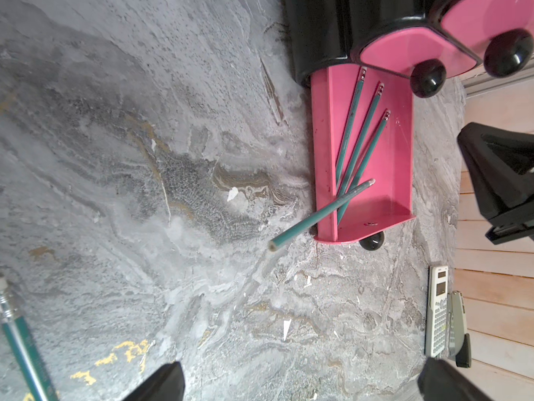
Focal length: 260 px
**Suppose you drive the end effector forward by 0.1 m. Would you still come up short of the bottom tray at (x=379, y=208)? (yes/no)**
Yes

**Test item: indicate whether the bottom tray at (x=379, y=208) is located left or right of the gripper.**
Right

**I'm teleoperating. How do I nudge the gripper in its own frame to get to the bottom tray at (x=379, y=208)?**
Right by 0.100 m, down by 0.045 m, forward by 0.245 m

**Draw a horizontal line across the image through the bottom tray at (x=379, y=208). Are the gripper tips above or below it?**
Below

